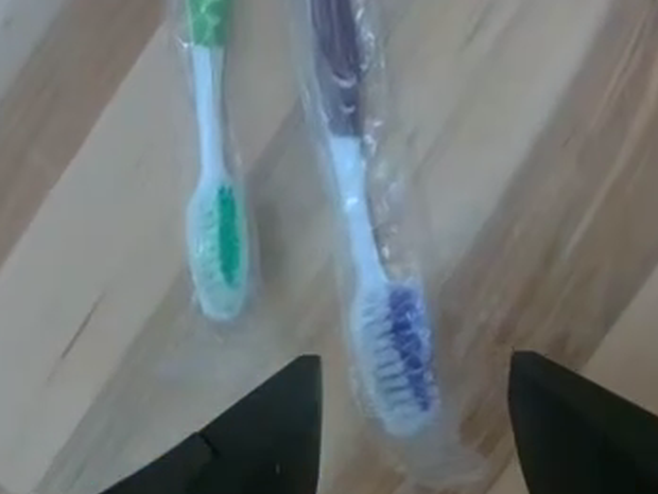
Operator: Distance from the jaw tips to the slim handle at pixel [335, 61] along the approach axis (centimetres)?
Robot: Roughly 5.0 cm.
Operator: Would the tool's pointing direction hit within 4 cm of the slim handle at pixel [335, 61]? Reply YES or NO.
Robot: NO.
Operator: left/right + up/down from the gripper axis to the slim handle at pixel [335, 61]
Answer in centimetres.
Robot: Left: 1.7 cm and up: 5.1 cm.
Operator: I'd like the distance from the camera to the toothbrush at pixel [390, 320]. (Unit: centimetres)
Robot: Roughly 12.0 cm.
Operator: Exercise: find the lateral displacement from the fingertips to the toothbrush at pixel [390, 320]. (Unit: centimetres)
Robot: Left: 0.6 cm.
